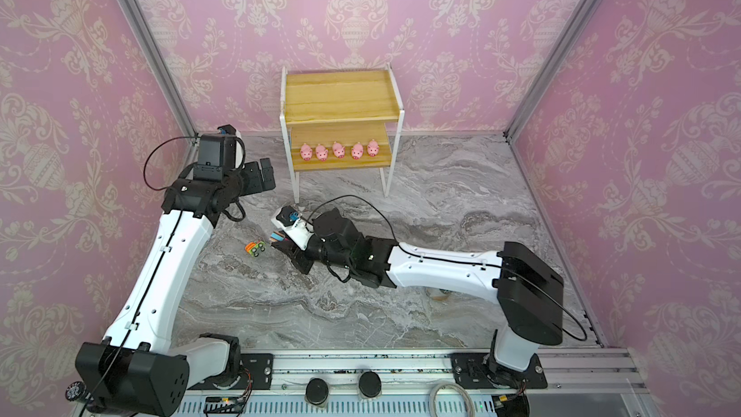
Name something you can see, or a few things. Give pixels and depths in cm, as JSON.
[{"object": "orange green toy truck", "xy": [253, 249], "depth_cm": 92.3}, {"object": "aluminium base rail", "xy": [401, 369], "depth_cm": 77.1}, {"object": "wooden two-tier shelf white frame", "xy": [330, 120], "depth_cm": 79.7}]
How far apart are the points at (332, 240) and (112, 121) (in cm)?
65.2
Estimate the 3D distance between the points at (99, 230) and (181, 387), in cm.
51.4
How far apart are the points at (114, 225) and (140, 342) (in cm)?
57.1
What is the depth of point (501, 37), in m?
0.978
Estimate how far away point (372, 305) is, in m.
0.852
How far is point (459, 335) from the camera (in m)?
0.808
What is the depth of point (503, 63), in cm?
105.0
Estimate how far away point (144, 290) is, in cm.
42.2
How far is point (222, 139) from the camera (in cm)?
56.1
